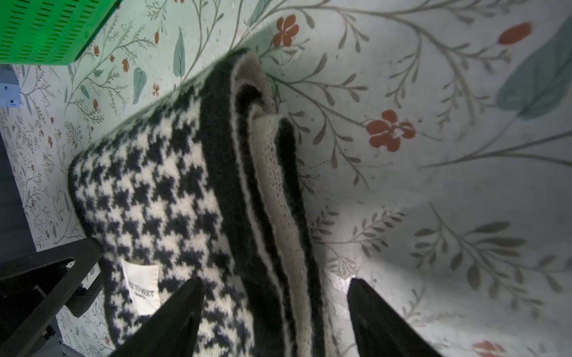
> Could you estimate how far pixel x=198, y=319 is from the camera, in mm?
Maybe 91 mm.
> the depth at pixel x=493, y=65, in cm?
Roughly 8.0 cm.
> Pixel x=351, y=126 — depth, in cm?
10.8 cm.
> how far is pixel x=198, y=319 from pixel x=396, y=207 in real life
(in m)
About 0.108 m.
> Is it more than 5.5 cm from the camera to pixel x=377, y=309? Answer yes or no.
yes
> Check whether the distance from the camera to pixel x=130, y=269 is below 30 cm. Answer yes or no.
yes
